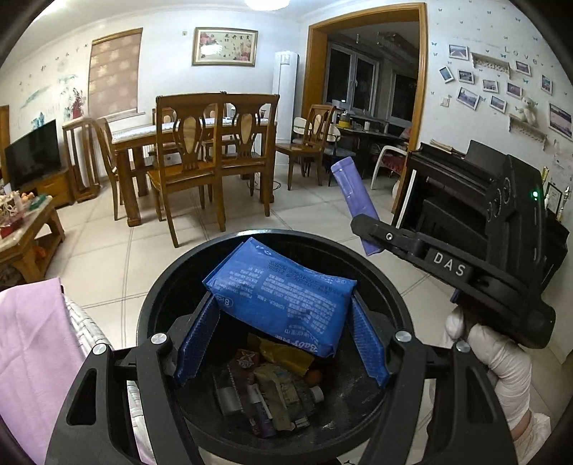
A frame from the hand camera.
[request] Set the gripper width for the blue tissue packet: how wide is it?
[1] 0.9in
[2] 1.6in
[reply] 2
[request] Let me know the depth of the open black trash bin.
[1] 8.7in
[2] 2.0in
[3] 4.2in
[reply] 1
[request] What distance separates the sachet from the camera?
[1] 5.3in
[2] 21.8in
[3] 8.4in
[4] 13.6in
[reply] 3
[request] For my depth test, please say which of the blue tissue packet and the dark cabinet is the farther object.
[1] the dark cabinet
[2] the blue tissue packet
[reply] 1
